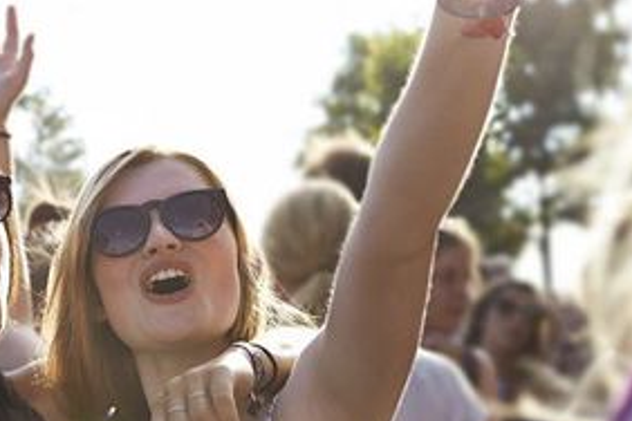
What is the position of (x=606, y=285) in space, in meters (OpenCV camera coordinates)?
(0.19, 0.05, 1.36)

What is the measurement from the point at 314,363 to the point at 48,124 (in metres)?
1.49

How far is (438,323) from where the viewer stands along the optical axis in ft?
20.0

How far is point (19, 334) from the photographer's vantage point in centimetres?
414

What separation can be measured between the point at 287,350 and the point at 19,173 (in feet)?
4.88

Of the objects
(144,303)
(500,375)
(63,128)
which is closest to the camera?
(144,303)

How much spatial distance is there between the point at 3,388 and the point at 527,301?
4628 mm

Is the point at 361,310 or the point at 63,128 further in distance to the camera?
the point at 63,128

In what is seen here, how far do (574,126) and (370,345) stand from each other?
964 millimetres

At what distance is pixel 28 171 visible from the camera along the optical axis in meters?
4.53

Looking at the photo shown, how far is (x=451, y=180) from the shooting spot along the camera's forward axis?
257cm

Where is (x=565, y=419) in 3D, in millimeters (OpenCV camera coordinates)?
(182, 152, 1539)

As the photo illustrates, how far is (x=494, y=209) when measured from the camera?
6.82 metres

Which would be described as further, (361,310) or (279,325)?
(279,325)

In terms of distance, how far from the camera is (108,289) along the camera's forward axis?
3.30 m

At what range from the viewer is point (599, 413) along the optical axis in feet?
4.98

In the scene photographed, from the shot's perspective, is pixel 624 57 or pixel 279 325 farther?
pixel 279 325

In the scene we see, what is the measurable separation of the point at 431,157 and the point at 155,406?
632 millimetres

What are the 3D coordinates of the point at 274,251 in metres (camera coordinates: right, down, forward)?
(-0.09, 0.09, 4.82)

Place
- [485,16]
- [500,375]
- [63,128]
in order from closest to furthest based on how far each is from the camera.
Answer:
1. [485,16]
2. [63,128]
3. [500,375]

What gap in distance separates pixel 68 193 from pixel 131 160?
1271 millimetres

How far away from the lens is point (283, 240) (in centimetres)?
480

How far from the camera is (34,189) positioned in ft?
15.2
